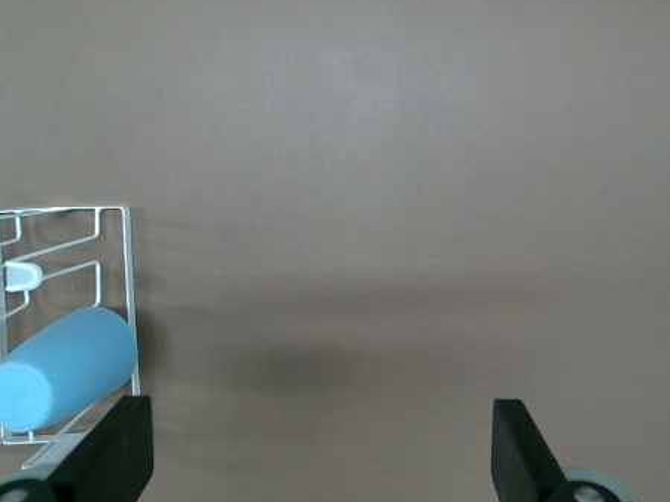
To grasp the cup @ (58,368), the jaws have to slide left.
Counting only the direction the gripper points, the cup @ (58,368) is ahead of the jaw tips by 25.4 centimeters.
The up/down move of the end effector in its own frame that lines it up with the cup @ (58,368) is 9.3 centimeters down.
